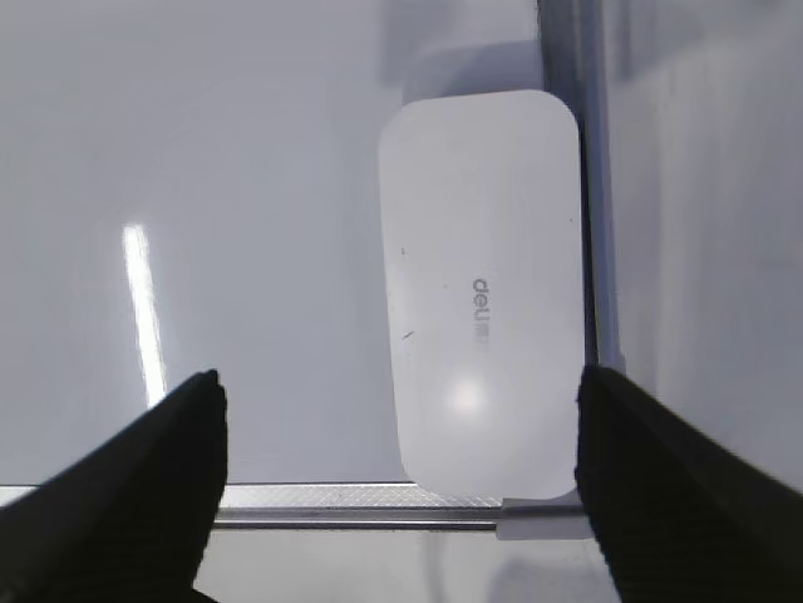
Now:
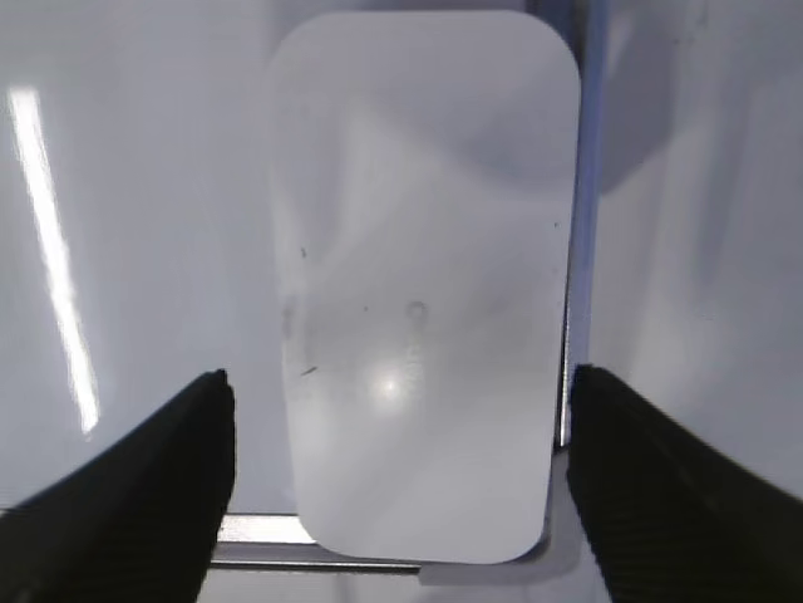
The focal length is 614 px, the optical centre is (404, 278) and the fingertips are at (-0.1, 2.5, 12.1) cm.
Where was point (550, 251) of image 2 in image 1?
[567, 238]
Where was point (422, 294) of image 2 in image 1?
[482, 272]
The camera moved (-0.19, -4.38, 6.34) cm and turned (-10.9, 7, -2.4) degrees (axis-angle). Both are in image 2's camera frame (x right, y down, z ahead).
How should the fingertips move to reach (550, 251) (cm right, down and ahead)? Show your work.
In image 1: (567, 238)
Lens distortion: small
Corrected for the turn = (567, 238) rotated by (10.9, -7, 2.4) degrees = (496, 126)
Disparity in y = 126 − 251 = -125 px
Pixels from centre = 126 − 278 = -152 px
Depth = (focal length × move down − pixels from centre × move ahead) ÷ disparity = (614 × (-4.38) − (-152) × 6.34) ÷ (-125) = (-2689.32 − (-963.68)) ÷ (-125) = -1725.64 ÷ (-125) = 13.8 cm
Right of the camera = (x − centre x) × depth ÷ focal length = (550 − 404) × 13.8 ÷ 614 = 3.3 cm
Down from the camera = (y − centre y) × depth ÷ focal length = (251 − 278) × 13.8 ÷ 614 = -0.6 cm
Offset = (right, down, depth) − fingertips = (3.3, -0.6, 13.8) − (-0.1, 2.5, 12.1) = (3.4, -3.1, 1.7) cm
Between the fingers? no
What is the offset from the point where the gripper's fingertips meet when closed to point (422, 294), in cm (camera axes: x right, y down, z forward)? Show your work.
In image 1: (482, 272)
Lens distortion: small
Corrected for the turn = (482, 272) rotated by (10.9, -7, 2.4) degrees = (410, 156)
Disparity in y = 156 − 294 = -138 px
Pixels from centre = 156 − 278 = -122 px
Depth = (focal length × move down − pixels from centre × move ahead) ÷ disparity = (614 × (-4.38) − (-122) × 6.34) ÷ (-138) = (-2689.32 − (-773.48)) ÷ (-138) = -1915.84 ÷ (-138) = 13.9 cm
Right of the camera = (x − centre x) × depth ÷ focal length = (422 − 404) × 13.9 ÷ 614 = 0.4 cm
Down from the camera = (y − centre y) × depth ÷ focal length = (294 − 278) × 13.9 ÷ 614 = 0.4 cm
Offset = (right, down, depth) − fingertips = (0.4, 0.4, 13.9) − (-0.1, 2.5, 12.1) = (0.5, -2.1, 1.8) cm
Between the fingers? no
